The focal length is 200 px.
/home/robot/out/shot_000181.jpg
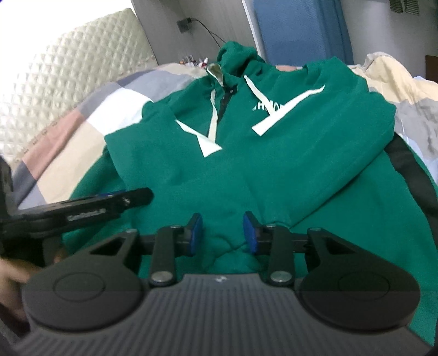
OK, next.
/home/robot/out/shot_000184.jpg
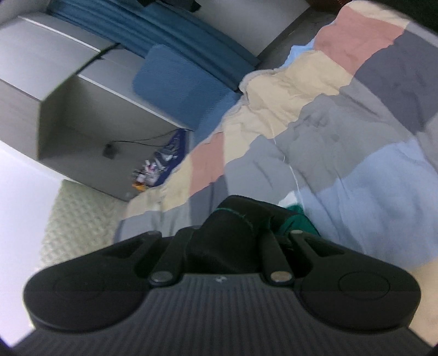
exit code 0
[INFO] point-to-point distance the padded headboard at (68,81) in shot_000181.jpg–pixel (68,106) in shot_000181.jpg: 11.1cm
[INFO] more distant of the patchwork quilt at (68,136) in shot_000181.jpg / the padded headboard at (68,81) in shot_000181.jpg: the padded headboard
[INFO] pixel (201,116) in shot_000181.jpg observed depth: 44.3cm
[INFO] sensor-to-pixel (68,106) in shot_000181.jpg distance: 65.5cm
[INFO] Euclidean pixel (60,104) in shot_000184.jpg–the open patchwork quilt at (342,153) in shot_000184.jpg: 147.2cm
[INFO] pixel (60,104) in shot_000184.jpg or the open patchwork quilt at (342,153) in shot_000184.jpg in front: the open patchwork quilt at (342,153) in shot_000184.jpg
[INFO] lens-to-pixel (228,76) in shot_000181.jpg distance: 49.5cm
